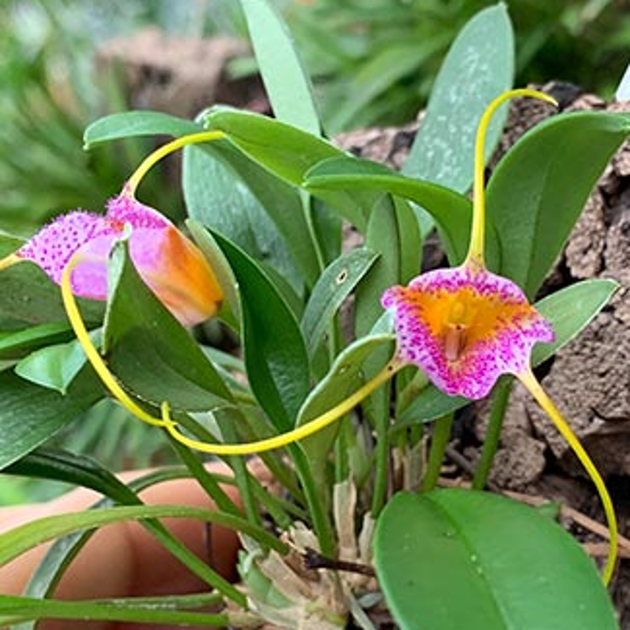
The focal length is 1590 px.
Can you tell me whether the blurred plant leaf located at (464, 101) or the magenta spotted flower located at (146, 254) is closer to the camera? magenta spotted flower
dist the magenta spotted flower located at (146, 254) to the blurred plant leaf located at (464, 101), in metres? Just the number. 0.067
